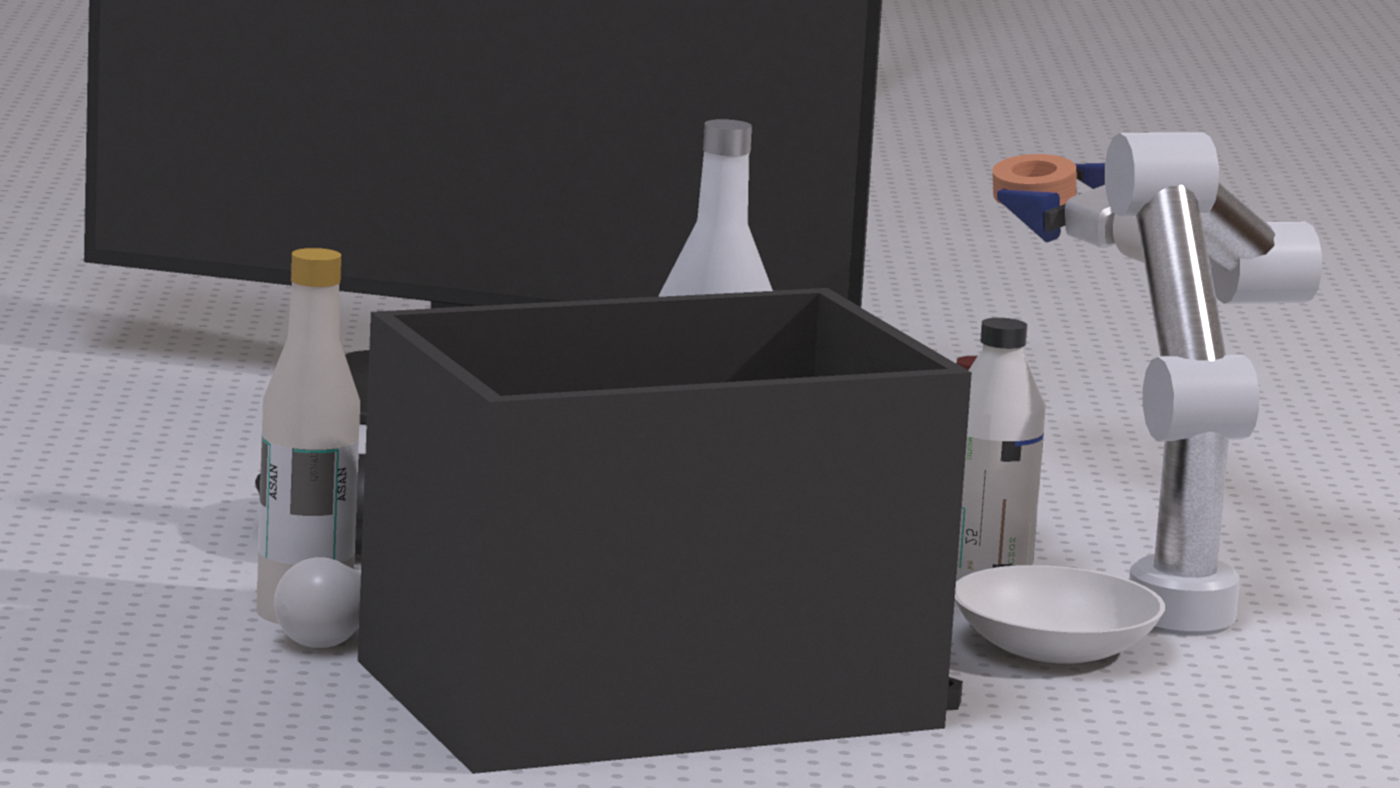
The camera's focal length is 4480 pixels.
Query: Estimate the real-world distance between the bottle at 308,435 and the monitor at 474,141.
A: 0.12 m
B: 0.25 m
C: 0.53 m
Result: C
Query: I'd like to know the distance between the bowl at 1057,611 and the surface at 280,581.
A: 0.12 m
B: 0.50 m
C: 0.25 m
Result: B
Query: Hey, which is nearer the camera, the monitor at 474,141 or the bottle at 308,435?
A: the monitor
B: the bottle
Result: B
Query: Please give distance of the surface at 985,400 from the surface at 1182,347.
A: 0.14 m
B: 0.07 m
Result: A
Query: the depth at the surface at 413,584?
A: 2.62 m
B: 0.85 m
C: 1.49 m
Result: A
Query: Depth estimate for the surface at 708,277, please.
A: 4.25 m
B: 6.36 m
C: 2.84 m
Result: C
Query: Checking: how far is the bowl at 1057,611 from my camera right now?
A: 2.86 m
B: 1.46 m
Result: A
